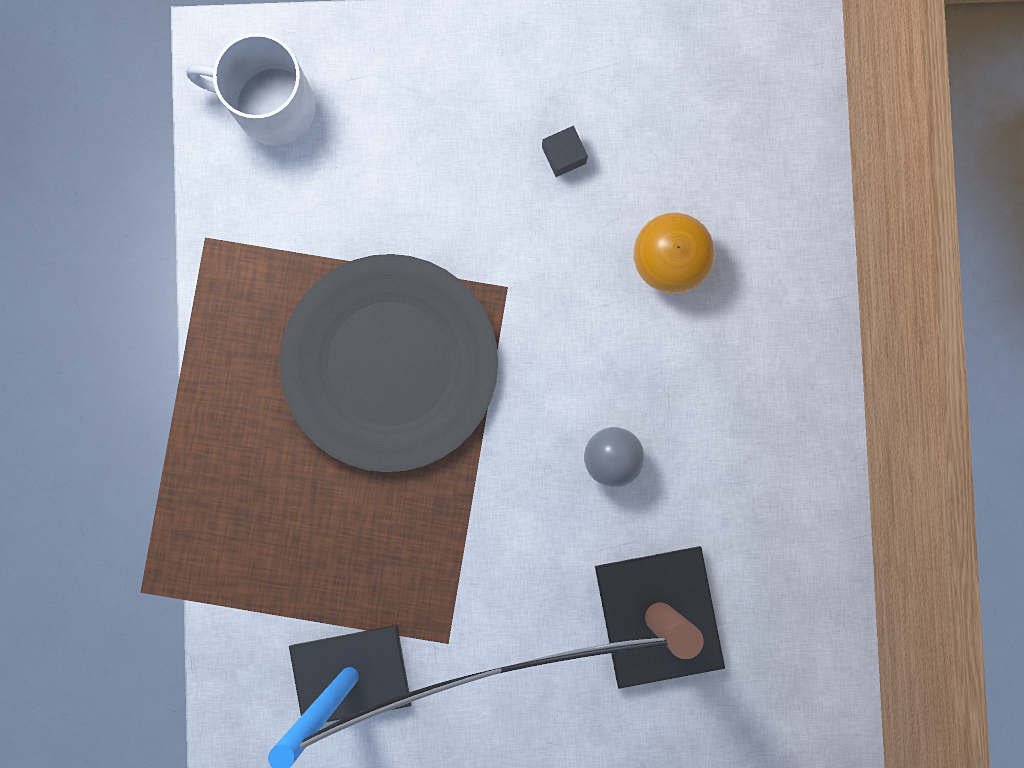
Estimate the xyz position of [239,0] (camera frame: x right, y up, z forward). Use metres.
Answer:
(-0.460, 0.648, 2.383)

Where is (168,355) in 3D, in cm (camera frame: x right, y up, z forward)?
(-57.0, 4.7, 234.2)

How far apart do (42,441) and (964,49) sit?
167.4 centimetres

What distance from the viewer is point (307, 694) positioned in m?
1.371

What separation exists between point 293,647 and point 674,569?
379 millimetres

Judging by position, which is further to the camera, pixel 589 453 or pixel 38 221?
pixel 38 221

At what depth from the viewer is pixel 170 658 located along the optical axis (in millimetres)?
2308

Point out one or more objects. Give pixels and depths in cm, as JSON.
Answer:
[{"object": "block", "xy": [564, 151], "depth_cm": 138.8}, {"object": "plate", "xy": [388, 363], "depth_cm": 140.4}]

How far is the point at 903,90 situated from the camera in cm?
122.8

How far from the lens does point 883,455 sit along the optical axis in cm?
134.0

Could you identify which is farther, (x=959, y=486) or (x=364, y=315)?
(x=364, y=315)

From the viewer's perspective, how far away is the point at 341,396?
1401mm

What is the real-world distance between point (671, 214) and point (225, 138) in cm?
45.5

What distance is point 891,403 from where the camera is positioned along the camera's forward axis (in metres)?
1.305

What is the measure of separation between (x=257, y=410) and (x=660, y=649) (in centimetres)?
46.2

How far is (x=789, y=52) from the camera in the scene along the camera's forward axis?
142.9 cm

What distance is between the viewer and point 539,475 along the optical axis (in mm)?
1400
